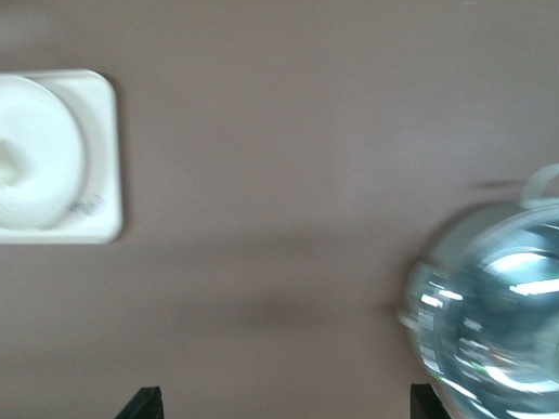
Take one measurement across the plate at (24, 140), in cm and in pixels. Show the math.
Physical size ≈ 19.8 cm
Edge pixels: (25, 228), (26, 79)
Size in the image = sqrt((26 - 25)^2 + (228 - 79)^2) = 149 px
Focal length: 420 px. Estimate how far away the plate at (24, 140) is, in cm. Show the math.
Distance from the camera = focal length * physical size / size in the image = 420 * 19.8 / 149 = 55.8 cm
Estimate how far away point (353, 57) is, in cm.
49.3
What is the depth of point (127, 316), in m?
0.57
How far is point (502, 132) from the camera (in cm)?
48.1
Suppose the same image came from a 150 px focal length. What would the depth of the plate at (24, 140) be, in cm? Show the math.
Distance from the camera = focal length * physical size / size in the image = 150 * 19.8 / 149 = 19.9 cm
